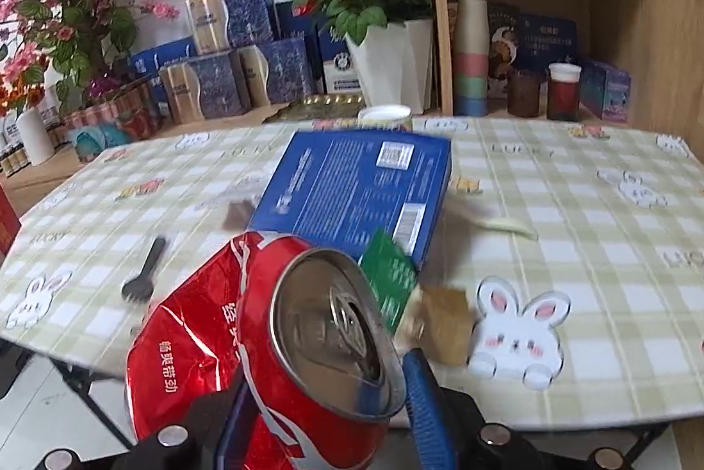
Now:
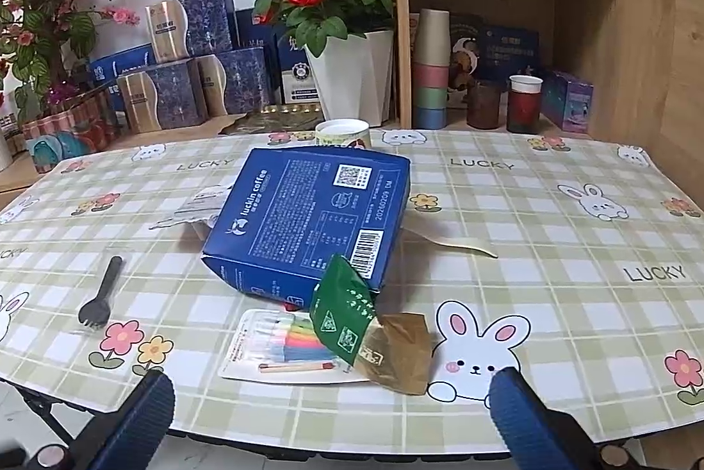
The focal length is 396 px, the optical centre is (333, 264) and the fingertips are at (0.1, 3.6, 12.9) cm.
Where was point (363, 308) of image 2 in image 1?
[405, 280]
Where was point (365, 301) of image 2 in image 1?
[407, 274]
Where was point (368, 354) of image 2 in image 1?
[410, 324]
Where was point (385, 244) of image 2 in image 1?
[427, 221]
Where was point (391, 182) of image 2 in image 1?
[432, 160]
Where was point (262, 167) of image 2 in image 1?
[305, 148]
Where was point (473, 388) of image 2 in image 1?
[512, 364]
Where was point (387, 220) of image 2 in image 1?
[429, 198]
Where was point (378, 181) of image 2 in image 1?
[419, 160]
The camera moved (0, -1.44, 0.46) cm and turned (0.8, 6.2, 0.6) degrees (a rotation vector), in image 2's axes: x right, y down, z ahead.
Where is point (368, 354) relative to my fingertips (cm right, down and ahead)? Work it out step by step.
Same point in image 1: (410, 324)
Lens distortion: small
Without the rotation = (410, 324) rotated by (-0.8, -6.2, -0.6) degrees = (367, 328)
Parallax in y = 328 - 354 = -26 px
Pixels from centre = 328 - 264 = 64 px
Depth = (focal length × move down - pixels from centre × move ahead) / parallax = (396 × (-1.44) - 64 × 0.46) / (-26) = (-570.24 - 29.44) / (-26) = -599.68 / (-26) = 23.1 cm
Right of the camera ≈ 2.1 cm
Down from the camera ≈ 5.4 cm
From the fingertips = (right, down, depth) - fingertips = (2.1, 5.4, 23.1) - (0.1, 3.6, 12.9) = (2.0, 1.8, 10.2) cm
Between the fingers? no
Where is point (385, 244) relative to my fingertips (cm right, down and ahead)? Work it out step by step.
Same point in image 1: (427, 221)
Lens distortion: too large to triangulate
Depth by eye ≈ 27.7 cm
Right of the camera = (x - centre x) × depth / focal length = (385 - 333) × 27.7 / 396 = 3.6 cm
Down from the camera = (y - centre y) × depth / focal length = (244 - 264) × 27.7 / 396 = -1.4 cm
From the fingertips = (right, down, depth) - fingertips = (3.6, -1.4, 27.7) - (0.1, 3.6, 12.9) = (3.5, -5.0, 14.8) cm
Between the fingers? no
